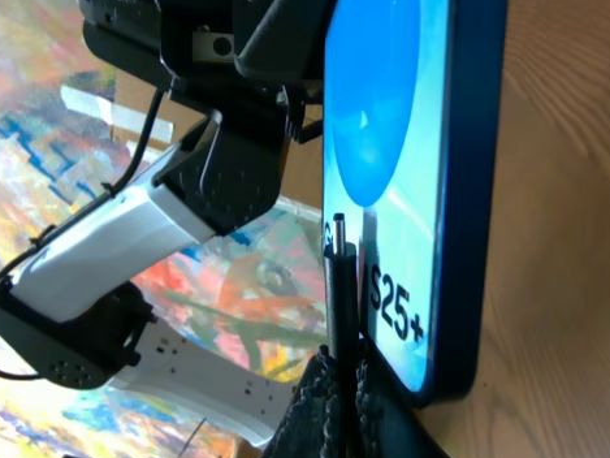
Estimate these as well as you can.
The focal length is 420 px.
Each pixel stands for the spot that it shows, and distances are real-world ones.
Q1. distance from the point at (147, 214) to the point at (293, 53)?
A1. About 179 mm apart.

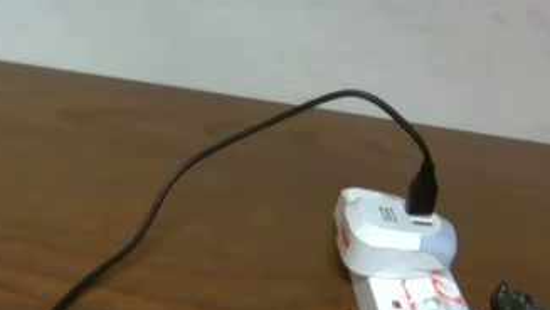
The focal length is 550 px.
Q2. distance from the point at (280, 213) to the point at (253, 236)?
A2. About 42 mm apart.

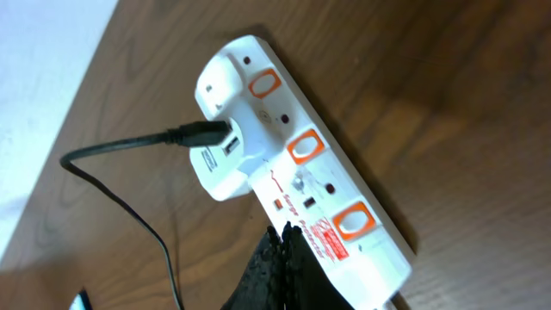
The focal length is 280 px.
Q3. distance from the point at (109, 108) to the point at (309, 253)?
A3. About 393 mm apart.

